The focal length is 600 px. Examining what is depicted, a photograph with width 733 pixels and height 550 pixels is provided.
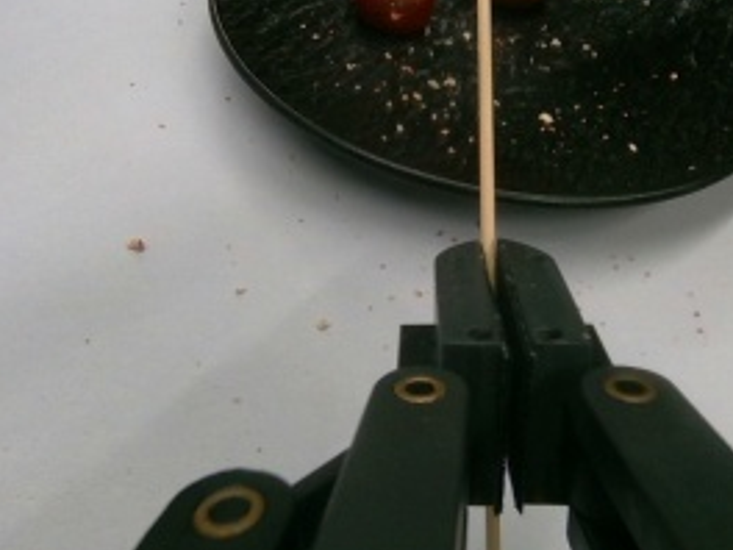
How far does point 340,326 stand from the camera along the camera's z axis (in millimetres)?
158

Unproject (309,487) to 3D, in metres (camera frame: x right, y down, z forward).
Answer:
(-0.006, 0.023, 0.068)

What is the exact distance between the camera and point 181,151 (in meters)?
0.191

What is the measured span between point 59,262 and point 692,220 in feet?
0.608

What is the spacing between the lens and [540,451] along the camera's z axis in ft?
0.253

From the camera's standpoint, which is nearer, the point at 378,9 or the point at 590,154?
the point at 590,154

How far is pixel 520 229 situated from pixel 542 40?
0.088m

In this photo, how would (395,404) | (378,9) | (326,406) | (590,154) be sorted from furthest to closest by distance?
(378,9), (590,154), (326,406), (395,404)

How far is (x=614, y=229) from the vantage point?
0.179m

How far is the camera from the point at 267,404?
145mm

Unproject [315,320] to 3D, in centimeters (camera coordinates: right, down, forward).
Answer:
(-1.3, 1.2, 15.8)

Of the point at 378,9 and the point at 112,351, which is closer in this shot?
the point at 112,351

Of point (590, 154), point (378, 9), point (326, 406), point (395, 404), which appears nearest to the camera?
point (395, 404)

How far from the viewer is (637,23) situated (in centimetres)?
22.6

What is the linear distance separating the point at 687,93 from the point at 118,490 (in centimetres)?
20.8

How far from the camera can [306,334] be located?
15.6 cm

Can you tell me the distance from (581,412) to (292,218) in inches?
4.83

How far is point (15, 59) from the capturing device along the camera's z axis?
214 mm

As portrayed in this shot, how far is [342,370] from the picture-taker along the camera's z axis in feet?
0.494

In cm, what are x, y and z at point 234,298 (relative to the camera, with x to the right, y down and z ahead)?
(-3.4, 0.6, 16.2)

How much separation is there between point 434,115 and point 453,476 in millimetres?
146

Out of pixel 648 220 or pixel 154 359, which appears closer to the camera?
pixel 154 359

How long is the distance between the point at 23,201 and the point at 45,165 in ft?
0.047
